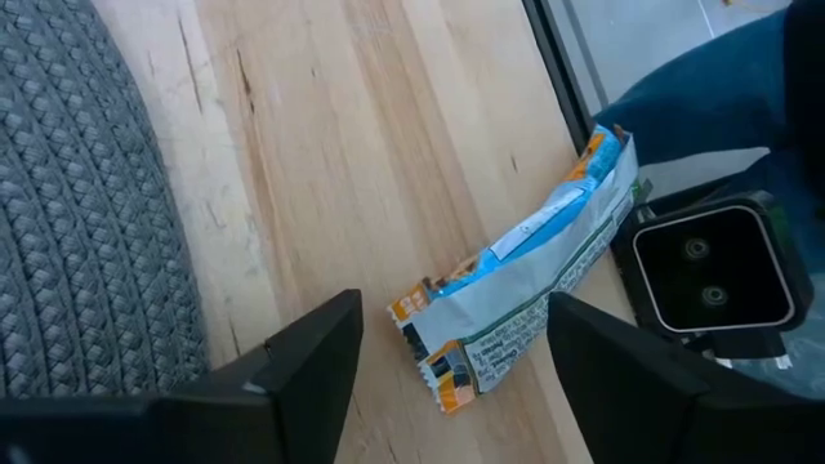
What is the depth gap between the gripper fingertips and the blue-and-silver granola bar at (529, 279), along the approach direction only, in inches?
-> 0.4 inches
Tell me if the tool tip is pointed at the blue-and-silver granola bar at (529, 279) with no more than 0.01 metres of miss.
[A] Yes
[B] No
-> B
